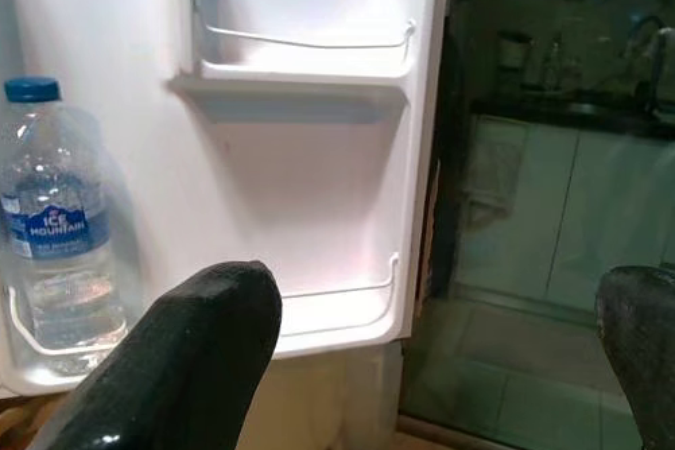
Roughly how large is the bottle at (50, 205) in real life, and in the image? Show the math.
Real size ~ 17.9 cm
Endpoints: (30, 77), (74, 347)
Size in the image = sqrt((74 - 30)**2 + (347 - 77)**2) = 274 px
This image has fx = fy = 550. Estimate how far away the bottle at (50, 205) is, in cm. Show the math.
Distance from the camera = focal length * real size / size in the image = 550 * 17.9 / 274 = 35.9 cm
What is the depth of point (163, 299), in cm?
7.8
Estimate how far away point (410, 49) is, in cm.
40.7
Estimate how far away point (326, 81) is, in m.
0.397
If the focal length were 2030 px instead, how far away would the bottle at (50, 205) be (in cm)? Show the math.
Distance from the camera = focal length * real size / size in the image = 2030 * 17.9 / 274 = 132.6 cm
